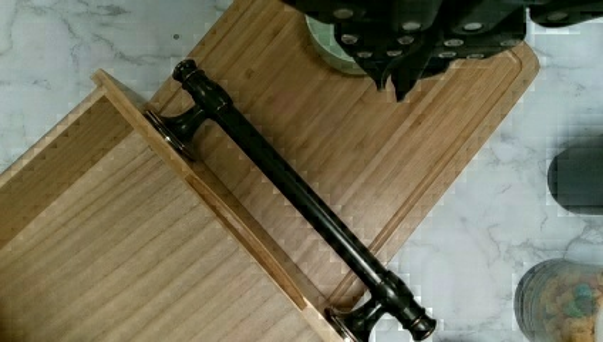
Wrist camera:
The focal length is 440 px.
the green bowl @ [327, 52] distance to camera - 41.0 centimeters
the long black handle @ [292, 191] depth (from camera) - 37.7 centimeters
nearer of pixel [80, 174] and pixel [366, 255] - Pixel [366, 255]
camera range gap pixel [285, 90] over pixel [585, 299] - 13.0 centimeters
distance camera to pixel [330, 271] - 44.0 centimeters
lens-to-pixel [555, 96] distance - 46.8 centimeters
